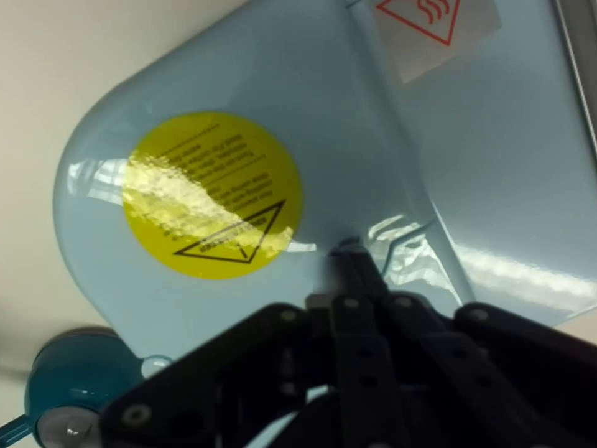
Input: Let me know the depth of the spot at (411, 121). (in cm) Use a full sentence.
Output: The camera is separated from the spot at (411, 121) by 16.2 cm.
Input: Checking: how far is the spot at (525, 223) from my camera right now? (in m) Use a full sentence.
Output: In this image, the depth of the spot at (525, 223) is roughly 0.185 m.
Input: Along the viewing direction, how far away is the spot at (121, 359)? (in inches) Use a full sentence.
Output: In this image, the depth of the spot at (121, 359) is roughly 16.4 in.
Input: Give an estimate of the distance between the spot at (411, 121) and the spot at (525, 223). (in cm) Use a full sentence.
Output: The vector from the spot at (411, 121) to the spot at (525, 223) has a length of 6.4 cm.
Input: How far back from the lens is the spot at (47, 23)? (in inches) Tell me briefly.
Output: The depth of the spot at (47, 23) is 12.1 in.
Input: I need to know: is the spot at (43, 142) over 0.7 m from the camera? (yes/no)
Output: No
